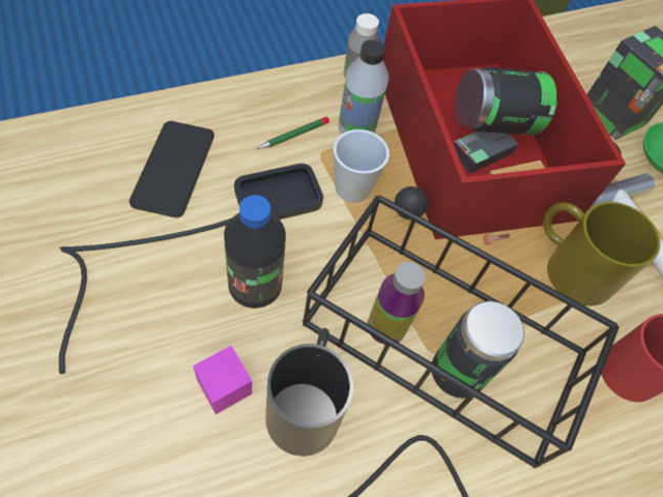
Camera-to-box at (638, 80) range? Use millimetres. Answer: That's 832 millimetres.
Camera-to-spot at (51, 355) range? Use millimetres. Answer: That's 652 millimetres.
Camera-to-spot at (468, 355) range? Use millimetres. Answer: That's 587 millimetres.
